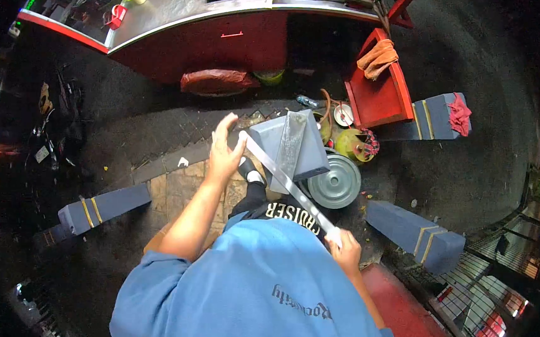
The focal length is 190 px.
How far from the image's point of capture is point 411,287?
41.03 inches

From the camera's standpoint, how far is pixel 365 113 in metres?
1.05

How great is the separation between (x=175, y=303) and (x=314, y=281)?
0.676ft

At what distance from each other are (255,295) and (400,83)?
87.1cm

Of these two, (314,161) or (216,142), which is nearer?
(216,142)

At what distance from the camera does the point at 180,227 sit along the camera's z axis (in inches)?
15.84

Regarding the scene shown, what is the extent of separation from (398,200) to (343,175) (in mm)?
970

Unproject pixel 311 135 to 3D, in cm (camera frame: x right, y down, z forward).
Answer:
(10.5, -8.4, 47.9)

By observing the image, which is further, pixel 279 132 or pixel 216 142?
pixel 279 132

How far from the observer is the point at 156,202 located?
140.5 cm

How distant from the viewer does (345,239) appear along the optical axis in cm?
47.3

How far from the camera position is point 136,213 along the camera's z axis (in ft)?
4.64

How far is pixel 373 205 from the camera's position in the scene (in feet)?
4.33

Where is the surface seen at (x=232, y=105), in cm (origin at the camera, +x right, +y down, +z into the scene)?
(-31.8, -54.3, 157.2)

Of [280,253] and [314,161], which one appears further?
[314,161]

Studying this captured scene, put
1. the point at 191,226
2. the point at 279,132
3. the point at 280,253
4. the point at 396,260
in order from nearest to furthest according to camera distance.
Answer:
the point at 280,253
the point at 191,226
the point at 279,132
the point at 396,260

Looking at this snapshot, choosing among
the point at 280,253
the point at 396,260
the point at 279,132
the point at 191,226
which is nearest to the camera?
the point at 280,253

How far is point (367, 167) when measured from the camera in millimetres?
1372

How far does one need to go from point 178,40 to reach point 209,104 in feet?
2.62

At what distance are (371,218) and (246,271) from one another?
1349 millimetres

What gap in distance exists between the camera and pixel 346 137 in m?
1.17

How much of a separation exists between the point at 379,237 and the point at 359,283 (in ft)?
4.57

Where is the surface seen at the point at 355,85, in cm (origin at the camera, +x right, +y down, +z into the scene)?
(56.6, -54.9, 110.5)
